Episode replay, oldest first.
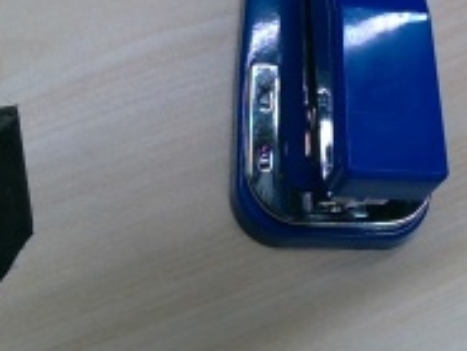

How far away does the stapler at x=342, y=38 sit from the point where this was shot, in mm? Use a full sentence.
The distance from the camera to the stapler at x=342, y=38 is 121mm.
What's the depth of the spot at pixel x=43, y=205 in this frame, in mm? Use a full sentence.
From where the picture was taken, the spot at pixel x=43, y=205 is about 158mm away.
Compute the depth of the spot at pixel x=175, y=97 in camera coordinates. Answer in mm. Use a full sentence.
From the lens, the spot at pixel x=175, y=97 is about 169mm away.
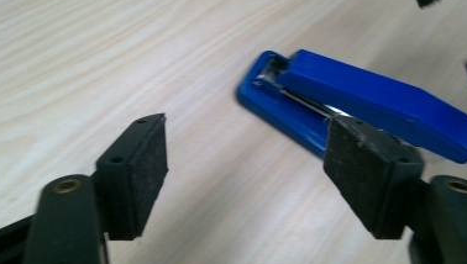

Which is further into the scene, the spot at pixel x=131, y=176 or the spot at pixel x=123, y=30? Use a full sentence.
In terms of distance to the camera, between the spot at pixel x=131, y=176 and the spot at pixel x=123, y=30 the larger belongs to the spot at pixel x=123, y=30.
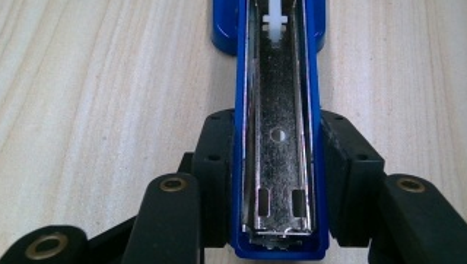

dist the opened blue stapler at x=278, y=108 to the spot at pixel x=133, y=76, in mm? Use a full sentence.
Taking depth into account, the opened blue stapler at x=278, y=108 and the spot at pixel x=133, y=76 are 74mm apart.
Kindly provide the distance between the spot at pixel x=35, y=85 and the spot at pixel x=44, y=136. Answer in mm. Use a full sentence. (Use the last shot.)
The spot at pixel x=35, y=85 and the spot at pixel x=44, y=136 are 24mm apart.
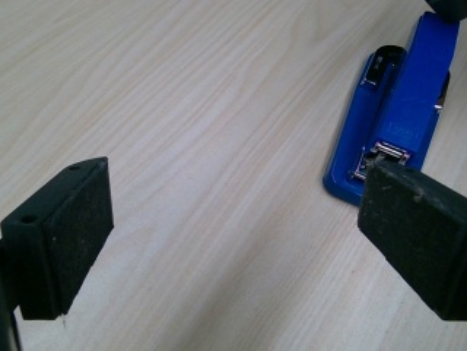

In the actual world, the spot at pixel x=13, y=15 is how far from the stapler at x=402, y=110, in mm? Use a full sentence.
The stapler at x=402, y=110 lies at a distance from the spot at pixel x=13, y=15 of about 315mm.
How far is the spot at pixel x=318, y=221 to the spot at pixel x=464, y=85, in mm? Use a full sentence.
The vector from the spot at pixel x=318, y=221 to the spot at pixel x=464, y=85 has a length of 168mm.
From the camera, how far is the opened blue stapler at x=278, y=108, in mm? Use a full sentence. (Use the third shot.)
The distance from the camera to the opened blue stapler at x=278, y=108 is 93mm.
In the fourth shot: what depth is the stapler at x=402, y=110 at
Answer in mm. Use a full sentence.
From the lens, the stapler at x=402, y=110 is about 183mm away.
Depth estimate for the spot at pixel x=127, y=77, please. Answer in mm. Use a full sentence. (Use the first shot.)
The distance between the lens and the spot at pixel x=127, y=77 is 169mm.
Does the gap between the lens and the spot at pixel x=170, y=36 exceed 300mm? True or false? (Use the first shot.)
False
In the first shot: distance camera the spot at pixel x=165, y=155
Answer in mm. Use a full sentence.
The depth of the spot at pixel x=165, y=155 is 165mm.
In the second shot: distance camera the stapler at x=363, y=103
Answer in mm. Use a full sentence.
The estimated depth of the stapler at x=363, y=103 from the camera is 150mm.
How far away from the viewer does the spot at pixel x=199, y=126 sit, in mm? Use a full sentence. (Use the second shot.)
By my estimate, the spot at pixel x=199, y=126 is 171mm from the camera.
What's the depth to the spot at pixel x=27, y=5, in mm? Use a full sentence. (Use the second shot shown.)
The spot at pixel x=27, y=5 is at a depth of 181mm.
